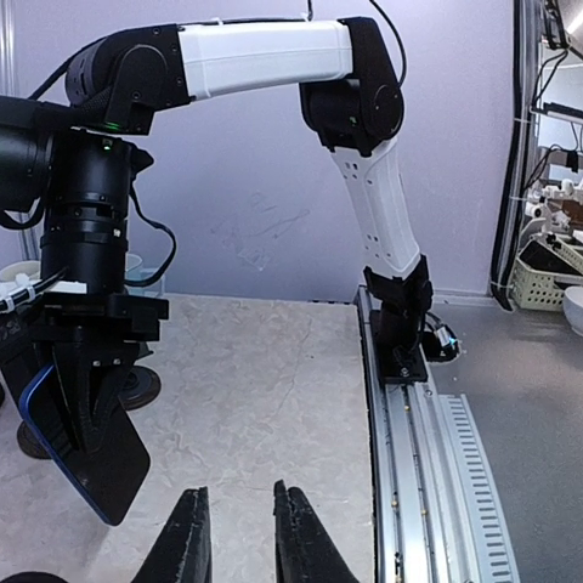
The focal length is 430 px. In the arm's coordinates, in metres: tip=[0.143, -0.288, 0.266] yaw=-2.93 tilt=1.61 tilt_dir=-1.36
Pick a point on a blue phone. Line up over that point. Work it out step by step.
Blue phone: pixel (107, 476)
Going straight down, the gripper lands: below the image
Offset right in the image ≈ -0.098 m
Offset up in the image ≈ 0.138 m
Image right, in the arm's axes = (cos(yaw), sin(yaw)) = (cos(-2.93), sin(-2.93)) = (-0.978, -0.210)
Image up, in the arm's axes = (-sin(yaw), cos(yaw)) = (0.210, -0.978)
Move = offset right × image right + offset up × image up = -0.098 × (-0.978, -0.210) + 0.138 × (0.210, -0.978) = (0.125, -0.114) m
New position = tip + move = (0.143, -0.288) + (0.125, -0.114) = (0.268, -0.402) m
Length of the move = √(0.125² + (-0.114)²) = 0.169 m
Lined up before the move (within 0.02 m)? 0.169 ≥ 0.02, so no
